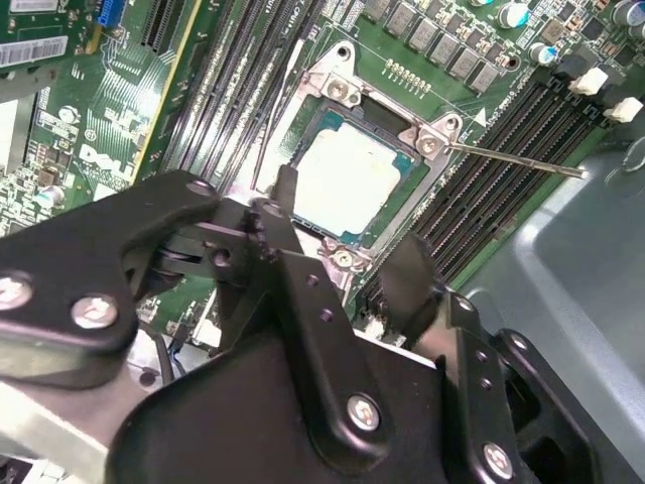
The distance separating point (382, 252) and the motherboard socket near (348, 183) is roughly 47 mm.
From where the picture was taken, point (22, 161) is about 190 mm away.
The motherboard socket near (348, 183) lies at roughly 183 mm from the camera.
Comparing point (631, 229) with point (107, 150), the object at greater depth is point (107, 150).
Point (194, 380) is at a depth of 64 mm.
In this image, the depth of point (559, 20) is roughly 156 mm.
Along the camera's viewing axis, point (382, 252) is 211 mm out.
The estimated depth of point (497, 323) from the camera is 189 mm.
